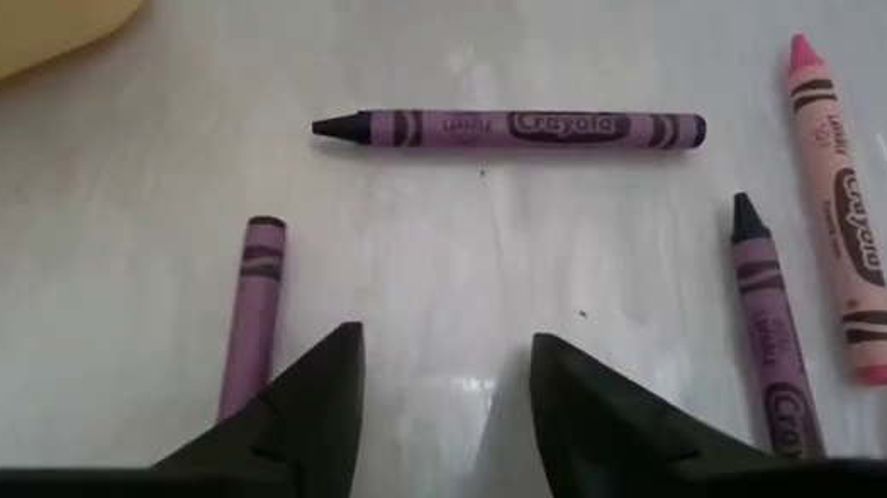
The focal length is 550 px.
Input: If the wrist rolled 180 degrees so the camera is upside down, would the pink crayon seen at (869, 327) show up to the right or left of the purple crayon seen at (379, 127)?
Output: left
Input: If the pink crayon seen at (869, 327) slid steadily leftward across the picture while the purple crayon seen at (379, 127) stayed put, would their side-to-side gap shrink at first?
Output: yes
